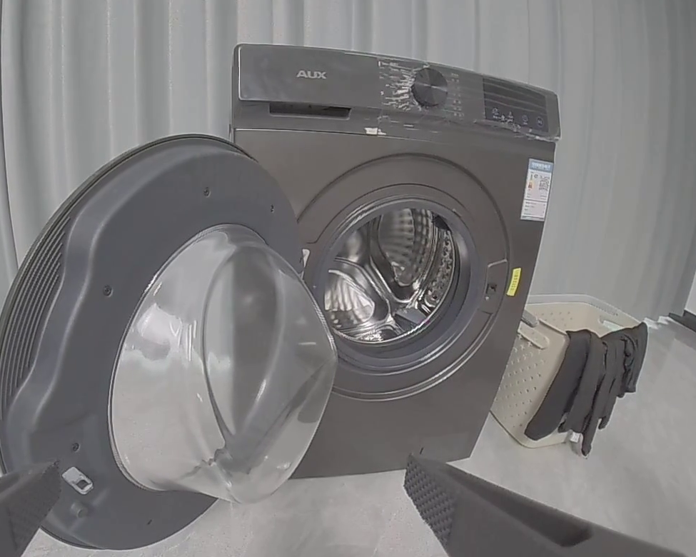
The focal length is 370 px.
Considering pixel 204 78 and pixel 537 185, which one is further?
pixel 204 78

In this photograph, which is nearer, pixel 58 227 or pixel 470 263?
pixel 58 227

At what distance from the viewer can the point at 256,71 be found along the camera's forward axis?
47.0cm

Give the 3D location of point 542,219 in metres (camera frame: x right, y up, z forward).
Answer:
(0.381, 0.110, 0.716)

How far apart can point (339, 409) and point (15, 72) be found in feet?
3.86

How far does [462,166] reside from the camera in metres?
0.62

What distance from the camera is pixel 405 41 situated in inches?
40.16

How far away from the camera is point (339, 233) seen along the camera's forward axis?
600 millimetres

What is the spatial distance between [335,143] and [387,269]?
0.47m

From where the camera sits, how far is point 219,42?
849mm

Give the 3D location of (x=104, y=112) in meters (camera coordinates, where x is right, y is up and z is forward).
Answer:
(-0.652, 0.484, 0.832)

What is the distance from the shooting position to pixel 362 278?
96.6cm

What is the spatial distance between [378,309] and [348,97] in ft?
1.94

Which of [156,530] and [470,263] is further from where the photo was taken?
[470,263]

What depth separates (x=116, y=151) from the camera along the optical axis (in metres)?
0.86

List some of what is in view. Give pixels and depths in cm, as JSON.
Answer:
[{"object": "open door", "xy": [153, 344], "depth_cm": 24.7}, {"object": "machine", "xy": [396, 258], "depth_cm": 95.0}]

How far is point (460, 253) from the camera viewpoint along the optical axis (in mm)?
703

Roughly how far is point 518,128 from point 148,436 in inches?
27.53
